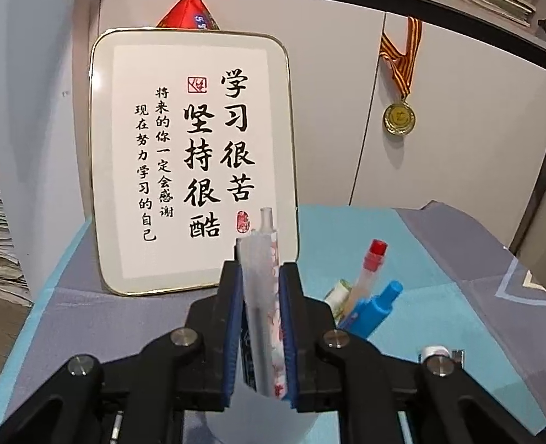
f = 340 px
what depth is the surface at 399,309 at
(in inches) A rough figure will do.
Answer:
Around 12in.
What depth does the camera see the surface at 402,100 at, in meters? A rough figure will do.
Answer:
0.57m from the camera.
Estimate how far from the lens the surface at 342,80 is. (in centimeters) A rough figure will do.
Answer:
55cm or so.
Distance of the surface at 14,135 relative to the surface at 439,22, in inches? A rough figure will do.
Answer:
About 34in, straight-line.
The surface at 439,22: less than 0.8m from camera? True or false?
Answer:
true
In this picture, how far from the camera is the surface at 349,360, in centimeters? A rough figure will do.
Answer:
Approximately 8cm.
